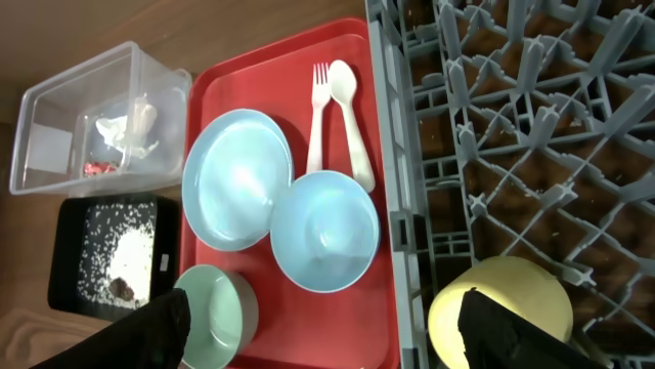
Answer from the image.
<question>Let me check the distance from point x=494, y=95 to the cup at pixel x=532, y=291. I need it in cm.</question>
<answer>19</answer>
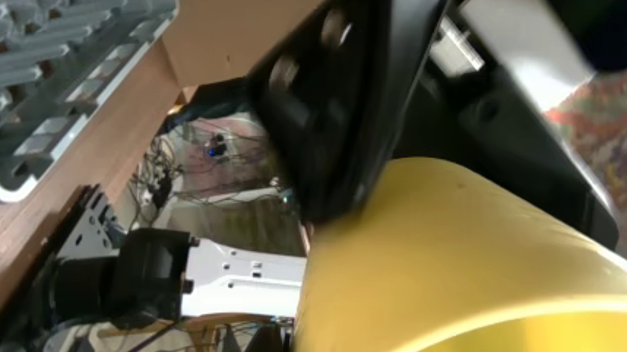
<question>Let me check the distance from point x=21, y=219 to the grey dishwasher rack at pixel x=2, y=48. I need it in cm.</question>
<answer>17</answer>
